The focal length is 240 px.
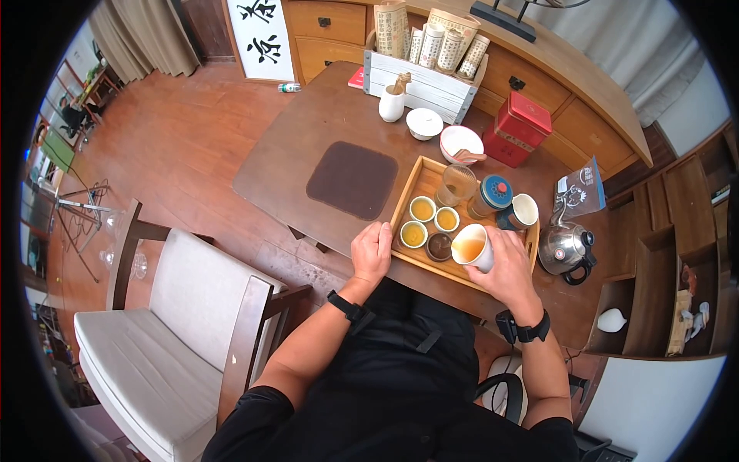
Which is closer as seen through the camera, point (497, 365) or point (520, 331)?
point (520, 331)

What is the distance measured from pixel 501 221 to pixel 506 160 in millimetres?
194

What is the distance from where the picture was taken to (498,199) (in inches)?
16.97

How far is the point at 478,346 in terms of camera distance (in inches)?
41.25

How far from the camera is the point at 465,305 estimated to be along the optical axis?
49.3cm

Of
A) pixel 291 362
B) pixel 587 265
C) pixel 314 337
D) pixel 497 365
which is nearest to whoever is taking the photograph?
pixel 291 362

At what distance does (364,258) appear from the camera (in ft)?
1.434

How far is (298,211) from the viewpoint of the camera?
0.521 m

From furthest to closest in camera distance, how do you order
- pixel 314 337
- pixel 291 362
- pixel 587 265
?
pixel 587 265
pixel 314 337
pixel 291 362

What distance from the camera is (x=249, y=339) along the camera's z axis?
0.446 meters

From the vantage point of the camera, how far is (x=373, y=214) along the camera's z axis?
1.739 feet

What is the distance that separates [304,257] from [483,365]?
1.060m

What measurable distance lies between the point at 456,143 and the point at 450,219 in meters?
0.213

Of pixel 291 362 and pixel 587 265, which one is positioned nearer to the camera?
pixel 291 362

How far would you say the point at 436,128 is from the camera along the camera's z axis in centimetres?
53.8

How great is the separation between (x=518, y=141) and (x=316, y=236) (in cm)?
53.5

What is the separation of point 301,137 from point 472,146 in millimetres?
444

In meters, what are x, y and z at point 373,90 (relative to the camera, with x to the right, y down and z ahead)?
(-0.034, -0.394, 0.598)

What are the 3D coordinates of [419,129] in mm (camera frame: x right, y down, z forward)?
(83, -239, 536)

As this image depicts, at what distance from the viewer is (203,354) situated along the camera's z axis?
0.568 meters

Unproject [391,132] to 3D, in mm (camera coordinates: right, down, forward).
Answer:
(18, -253, 596)

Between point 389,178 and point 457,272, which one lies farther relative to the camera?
point 389,178

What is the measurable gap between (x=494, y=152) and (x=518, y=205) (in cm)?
16.2
